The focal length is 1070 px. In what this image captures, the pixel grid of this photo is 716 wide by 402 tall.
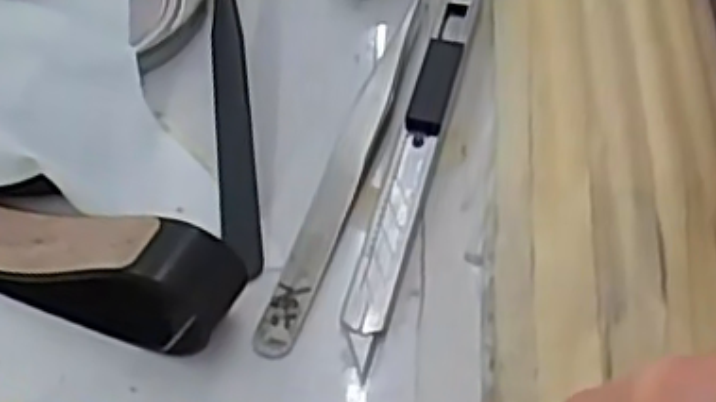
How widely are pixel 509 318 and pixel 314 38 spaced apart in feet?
0.375

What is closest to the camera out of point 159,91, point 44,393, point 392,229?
point 44,393

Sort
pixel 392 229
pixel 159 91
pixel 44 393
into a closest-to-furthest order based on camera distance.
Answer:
pixel 44 393
pixel 392 229
pixel 159 91

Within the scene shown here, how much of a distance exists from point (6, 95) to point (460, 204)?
12.3 cm

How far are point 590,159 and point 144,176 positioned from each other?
11.7 cm

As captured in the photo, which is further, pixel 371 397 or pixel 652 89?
pixel 652 89

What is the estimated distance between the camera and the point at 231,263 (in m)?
0.246

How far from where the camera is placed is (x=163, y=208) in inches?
10.94

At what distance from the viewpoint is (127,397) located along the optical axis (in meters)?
0.244

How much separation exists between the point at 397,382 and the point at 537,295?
0.040 metres

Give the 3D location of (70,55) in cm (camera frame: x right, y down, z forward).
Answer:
(-8.1, -4.1, 29.6)

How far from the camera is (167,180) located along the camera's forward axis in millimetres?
282

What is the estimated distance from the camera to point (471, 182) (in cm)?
28.6

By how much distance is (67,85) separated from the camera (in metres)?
0.289

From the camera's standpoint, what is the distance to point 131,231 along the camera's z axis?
245 mm

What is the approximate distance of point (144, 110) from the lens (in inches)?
11.67

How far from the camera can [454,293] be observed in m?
0.267

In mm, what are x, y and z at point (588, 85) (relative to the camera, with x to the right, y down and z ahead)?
(63, -32, 304)

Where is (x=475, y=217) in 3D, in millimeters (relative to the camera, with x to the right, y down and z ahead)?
(30, 4, 279)

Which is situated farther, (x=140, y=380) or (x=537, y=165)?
(x=537, y=165)

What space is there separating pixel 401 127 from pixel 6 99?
10.6 centimetres

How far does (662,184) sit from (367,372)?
3.60 inches

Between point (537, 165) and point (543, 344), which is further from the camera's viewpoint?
point (537, 165)
